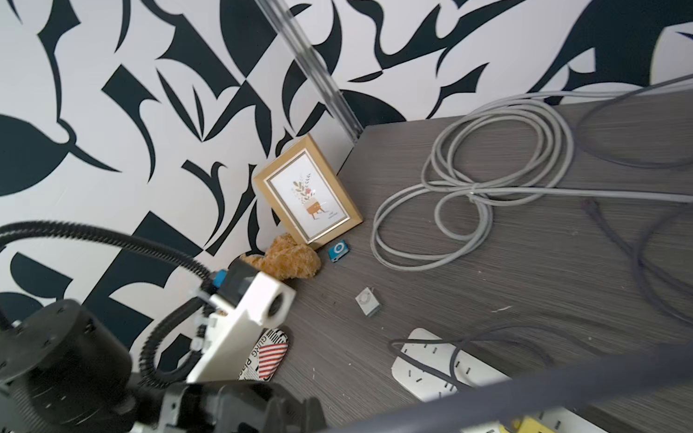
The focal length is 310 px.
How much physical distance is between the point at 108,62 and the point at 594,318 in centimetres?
74.6

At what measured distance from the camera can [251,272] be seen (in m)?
0.215

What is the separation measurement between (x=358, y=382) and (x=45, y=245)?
536 mm

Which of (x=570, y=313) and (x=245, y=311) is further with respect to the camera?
(x=570, y=313)

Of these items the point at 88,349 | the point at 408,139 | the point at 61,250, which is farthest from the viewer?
the point at 408,139

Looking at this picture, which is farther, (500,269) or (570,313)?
(500,269)

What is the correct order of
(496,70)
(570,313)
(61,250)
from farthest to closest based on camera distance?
1. (496,70)
2. (61,250)
3. (570,313)

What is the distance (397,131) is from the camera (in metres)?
0.748

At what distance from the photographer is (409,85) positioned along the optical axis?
69.7cm

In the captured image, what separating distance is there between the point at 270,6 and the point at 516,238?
61.2 centimetres

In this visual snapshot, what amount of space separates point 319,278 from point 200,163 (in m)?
0.325

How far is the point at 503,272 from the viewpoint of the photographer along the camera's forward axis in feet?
1.472

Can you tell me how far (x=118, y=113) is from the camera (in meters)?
0.492

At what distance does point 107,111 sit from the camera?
48.0 centimetres

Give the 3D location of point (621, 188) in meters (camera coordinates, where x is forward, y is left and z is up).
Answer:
(0.439, -0.324, 0.029)

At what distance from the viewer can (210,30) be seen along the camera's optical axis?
0.593 meters

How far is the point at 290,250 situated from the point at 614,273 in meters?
0.459

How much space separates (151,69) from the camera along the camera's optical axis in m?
0.524

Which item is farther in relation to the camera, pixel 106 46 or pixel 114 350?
pixel 106 46

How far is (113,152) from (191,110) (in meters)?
0.160

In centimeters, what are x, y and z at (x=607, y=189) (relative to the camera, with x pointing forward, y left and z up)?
(44.6, -31.4, 2.8)

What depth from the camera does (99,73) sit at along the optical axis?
468 millimetres

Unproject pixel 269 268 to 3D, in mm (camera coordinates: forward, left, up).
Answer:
(604, 158, -98)
